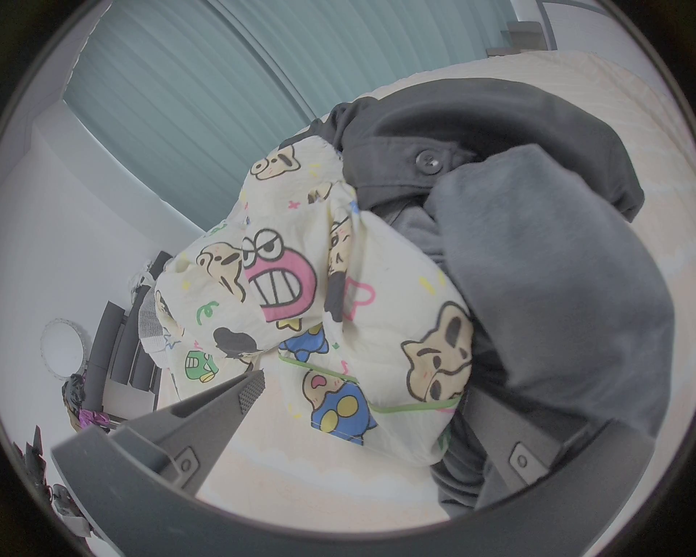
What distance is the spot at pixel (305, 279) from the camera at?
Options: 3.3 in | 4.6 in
3.3 in
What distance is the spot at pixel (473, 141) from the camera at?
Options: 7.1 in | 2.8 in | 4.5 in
2.8 in
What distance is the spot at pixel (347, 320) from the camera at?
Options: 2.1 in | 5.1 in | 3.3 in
3.3 in
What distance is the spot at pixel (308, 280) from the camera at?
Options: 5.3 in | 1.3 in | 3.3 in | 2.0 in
3.3 in
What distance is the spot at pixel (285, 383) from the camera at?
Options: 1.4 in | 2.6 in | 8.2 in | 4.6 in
4.6 in
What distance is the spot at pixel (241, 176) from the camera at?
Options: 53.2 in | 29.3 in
53.2 in
